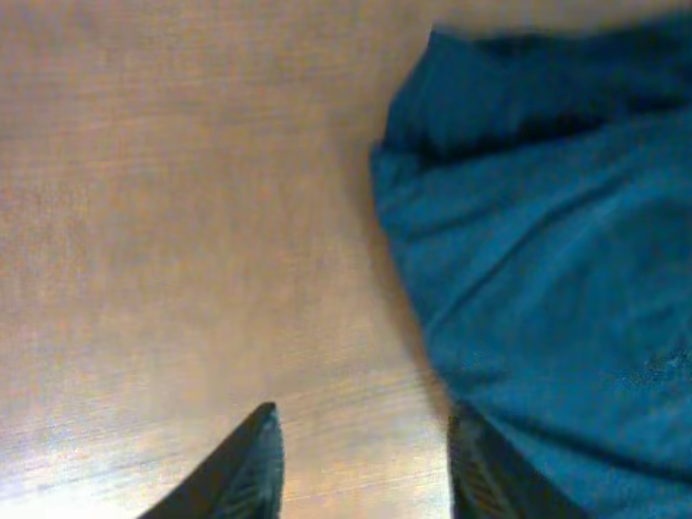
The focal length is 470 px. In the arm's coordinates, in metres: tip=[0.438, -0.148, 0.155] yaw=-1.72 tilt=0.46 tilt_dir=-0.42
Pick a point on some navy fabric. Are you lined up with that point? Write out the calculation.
Navy fabric: at (600, 167)
Where the gripper would land: (328, 318)
Gap right in the picture ≈ 0.156 m
Gap up in the picture ≈ 0.086 m
Picture right, in the arm's axes = (cos(yaw), sin(yaw)) = (cos(-1.72), sin(-1.72)) = (-0.149, -0.989)
Picture up, in the arm's axes = (-sin(yaw), cos(yaw)) = (0.989, -0.149)
Move = gap right · picture right + gap up · picture up = 0.156 · (-0.149, -0.989) + 0.086 · (0.989, -0.149) = (0.062, -0.167) m
Goal = tip + move = (0.438, -0.148) + (0.062, -0.167) = (0.500, -0.315) m
Distance to move = √(0.062² + (-0.167)²) = 0.178 m
Lined up (within 0.02 m)? 0.178 ≥ 0.02, so no
